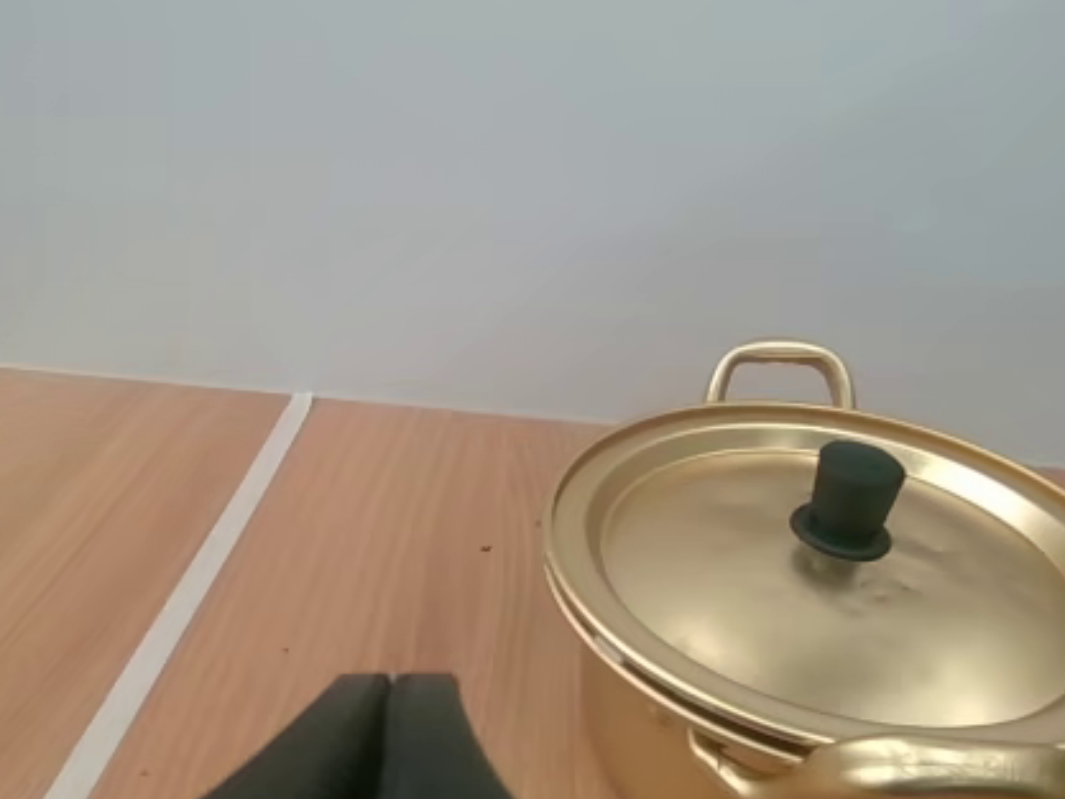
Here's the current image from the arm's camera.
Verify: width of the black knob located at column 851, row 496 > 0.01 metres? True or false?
True.
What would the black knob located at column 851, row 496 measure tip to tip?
0.032 metres.
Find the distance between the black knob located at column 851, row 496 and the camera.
0.268 metres.
